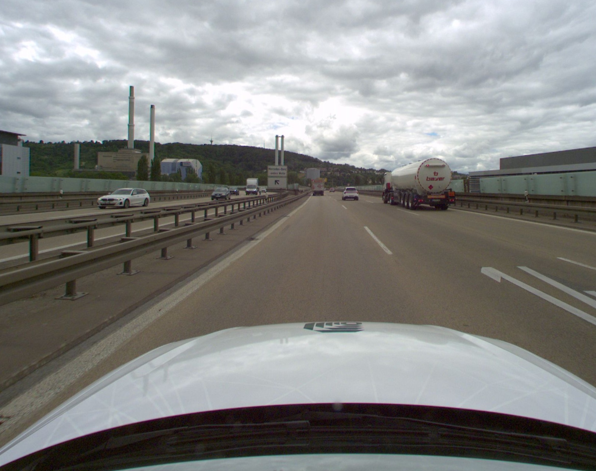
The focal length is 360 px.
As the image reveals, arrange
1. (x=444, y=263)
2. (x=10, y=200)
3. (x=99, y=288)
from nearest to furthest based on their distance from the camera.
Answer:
1. (x=99, y=288)
2. (x=444, y=263)
3. (x=10, y=200)

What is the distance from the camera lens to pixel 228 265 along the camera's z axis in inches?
295

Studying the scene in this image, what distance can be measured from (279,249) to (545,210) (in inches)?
497

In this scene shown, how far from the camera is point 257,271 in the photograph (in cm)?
688

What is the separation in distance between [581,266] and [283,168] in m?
24.1

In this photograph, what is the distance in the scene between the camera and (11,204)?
840 inches

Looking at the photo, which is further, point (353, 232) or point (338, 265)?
point (353, 232)

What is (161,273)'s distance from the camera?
6.52 meters

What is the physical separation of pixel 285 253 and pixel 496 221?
10.8m

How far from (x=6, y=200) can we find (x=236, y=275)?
22.7 metres

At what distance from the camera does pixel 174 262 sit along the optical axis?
24.0ft

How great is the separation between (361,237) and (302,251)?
9.48ft

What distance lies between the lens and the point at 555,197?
15.8 m

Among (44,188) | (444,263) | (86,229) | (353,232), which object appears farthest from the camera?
(44,188)

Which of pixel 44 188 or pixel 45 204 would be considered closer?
pixel 45 204

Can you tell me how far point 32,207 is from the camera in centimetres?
2443

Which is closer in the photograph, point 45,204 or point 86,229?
point 86,229

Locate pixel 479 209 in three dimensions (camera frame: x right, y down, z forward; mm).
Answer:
(11651, -1636, 21818)

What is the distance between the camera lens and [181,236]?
301 inches

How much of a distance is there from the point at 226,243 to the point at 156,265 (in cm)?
294

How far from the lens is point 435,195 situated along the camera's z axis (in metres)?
21.1

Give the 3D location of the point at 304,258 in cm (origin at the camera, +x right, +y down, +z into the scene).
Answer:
(17, 48, 798)

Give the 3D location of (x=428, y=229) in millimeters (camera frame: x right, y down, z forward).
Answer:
(4752, -216, 12628)
